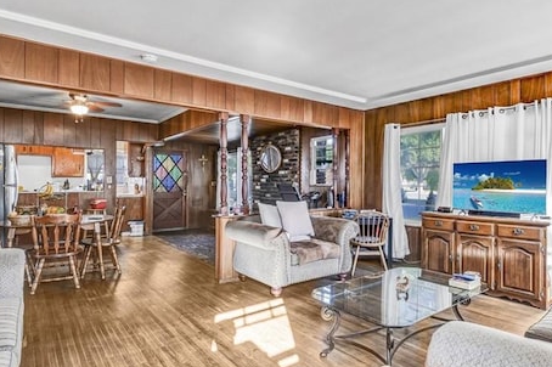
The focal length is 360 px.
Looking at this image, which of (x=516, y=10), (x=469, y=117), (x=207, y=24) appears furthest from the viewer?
(x=469, y=117)

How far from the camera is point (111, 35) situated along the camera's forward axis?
10.5ft

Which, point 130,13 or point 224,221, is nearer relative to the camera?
point 130,13

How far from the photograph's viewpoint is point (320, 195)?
6.39 m

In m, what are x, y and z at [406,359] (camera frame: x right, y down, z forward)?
(0.89, 1.19, 2.39)

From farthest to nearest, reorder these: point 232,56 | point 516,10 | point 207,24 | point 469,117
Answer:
point 469,117
point 232,56
point 207,24
point 516,10

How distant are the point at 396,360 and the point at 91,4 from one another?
322 cm

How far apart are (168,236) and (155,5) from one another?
236 inches

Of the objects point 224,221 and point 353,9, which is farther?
point 224,221

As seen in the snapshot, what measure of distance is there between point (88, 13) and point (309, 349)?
2.92 m

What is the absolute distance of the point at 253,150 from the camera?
7970 millimetres

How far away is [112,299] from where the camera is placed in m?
3.89

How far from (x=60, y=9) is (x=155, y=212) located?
6262 millimetres

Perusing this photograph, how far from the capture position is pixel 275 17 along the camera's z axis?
2.71m

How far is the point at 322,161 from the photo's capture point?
21.1ft

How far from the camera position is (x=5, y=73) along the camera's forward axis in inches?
126

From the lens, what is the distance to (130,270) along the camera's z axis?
16.7 feet

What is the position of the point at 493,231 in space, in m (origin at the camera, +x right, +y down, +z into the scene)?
(2.28, 0.50, 3.56)

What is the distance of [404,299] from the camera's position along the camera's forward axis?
2.55 meters

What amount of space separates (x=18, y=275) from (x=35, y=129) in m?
5.24

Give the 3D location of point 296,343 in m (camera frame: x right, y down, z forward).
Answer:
(0.16, 1.18, 2.70)

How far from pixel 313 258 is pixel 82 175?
5.44 m

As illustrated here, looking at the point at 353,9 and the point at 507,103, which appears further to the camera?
the point at 507,103
